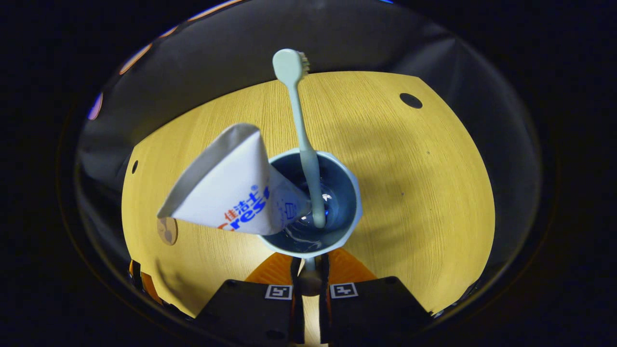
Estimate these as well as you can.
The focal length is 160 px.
- Give an estimate of the distance between the surface at (339, 133) and the surface at (219, 128).
- 227 mm
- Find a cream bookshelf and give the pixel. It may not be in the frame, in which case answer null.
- null
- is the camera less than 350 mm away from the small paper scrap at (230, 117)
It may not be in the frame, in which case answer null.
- null
- What distance is the counter at (409, 183) from the camera at? It may not be in the frame, in which case answer null.
- 188 mm
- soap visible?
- no
